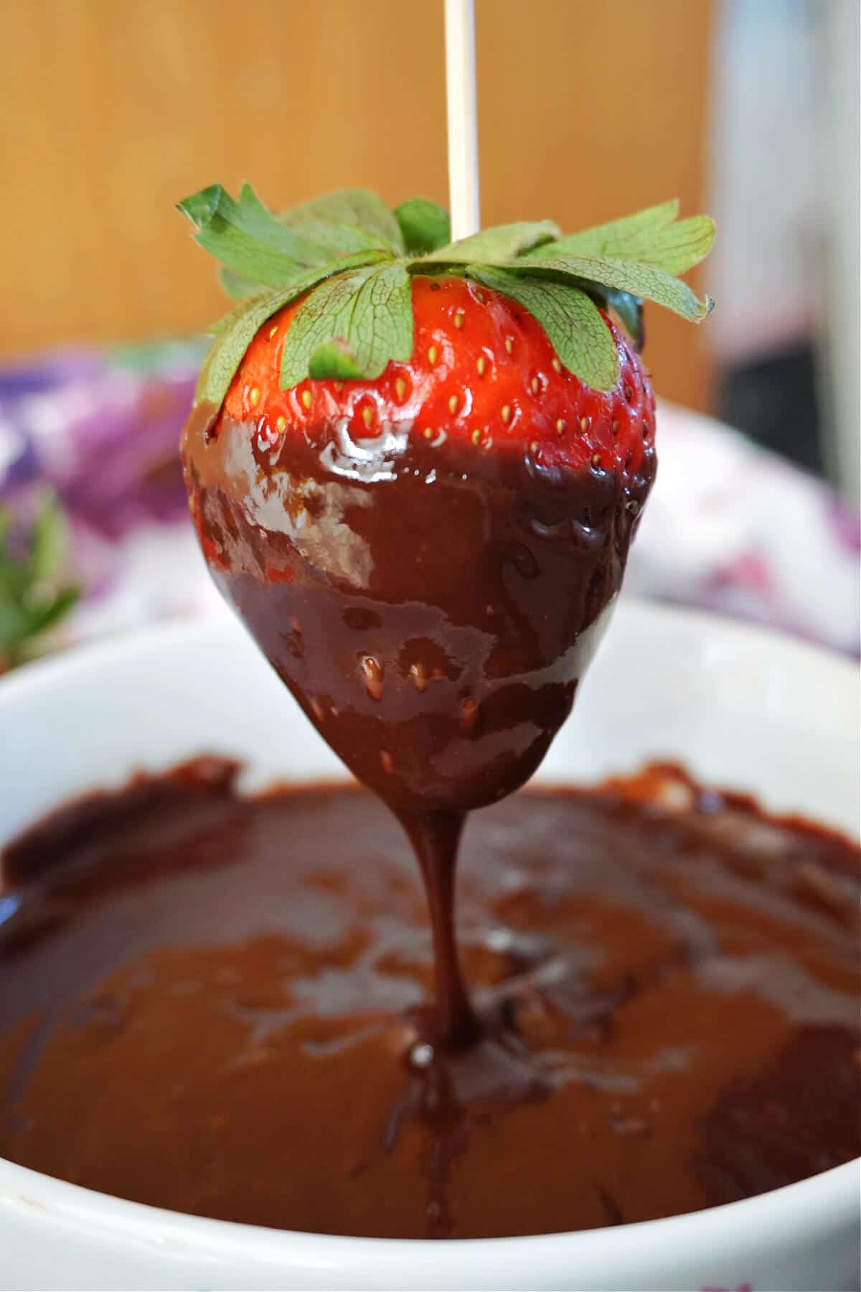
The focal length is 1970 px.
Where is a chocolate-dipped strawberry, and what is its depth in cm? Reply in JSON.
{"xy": [426, 477], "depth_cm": 14.7}
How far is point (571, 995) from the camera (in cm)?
20.5
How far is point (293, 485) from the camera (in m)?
0.150
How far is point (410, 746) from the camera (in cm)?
16.2
